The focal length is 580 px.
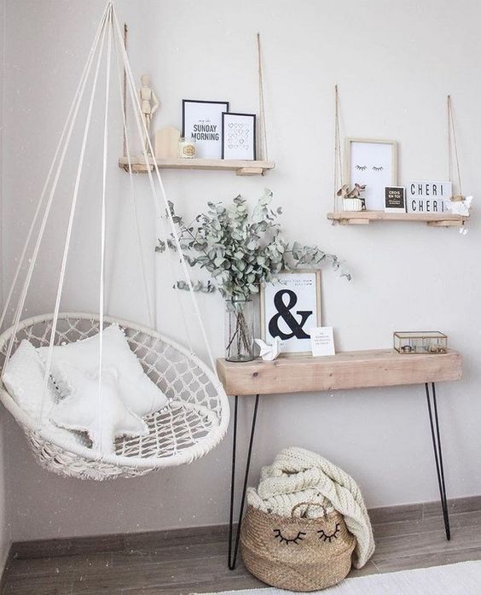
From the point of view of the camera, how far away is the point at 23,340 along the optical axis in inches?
81.0

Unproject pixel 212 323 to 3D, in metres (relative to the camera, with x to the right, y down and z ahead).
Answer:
(-0.12, 0.11, 2.46)

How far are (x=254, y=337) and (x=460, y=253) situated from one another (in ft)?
3.50

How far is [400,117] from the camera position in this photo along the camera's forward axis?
2.60 metres

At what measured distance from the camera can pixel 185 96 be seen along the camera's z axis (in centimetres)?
238

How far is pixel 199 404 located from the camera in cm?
236

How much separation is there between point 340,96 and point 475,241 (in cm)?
92

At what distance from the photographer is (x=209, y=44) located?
239 centimetres

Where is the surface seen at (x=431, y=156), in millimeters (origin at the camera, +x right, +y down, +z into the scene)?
(866, -637, 2646)

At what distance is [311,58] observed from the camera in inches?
98.3

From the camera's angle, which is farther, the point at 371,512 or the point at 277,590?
the point at 371,512

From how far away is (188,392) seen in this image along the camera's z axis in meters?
2.43

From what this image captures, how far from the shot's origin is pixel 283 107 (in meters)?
2.47

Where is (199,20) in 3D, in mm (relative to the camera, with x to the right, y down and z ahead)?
(-168, -1127, 2379)

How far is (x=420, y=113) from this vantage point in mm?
2621

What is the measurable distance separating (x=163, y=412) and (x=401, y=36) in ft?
6.29

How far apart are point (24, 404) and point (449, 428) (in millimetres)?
1925

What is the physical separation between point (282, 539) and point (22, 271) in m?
1.40

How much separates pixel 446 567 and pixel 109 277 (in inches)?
68.6

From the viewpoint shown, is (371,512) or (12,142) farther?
(371,512)
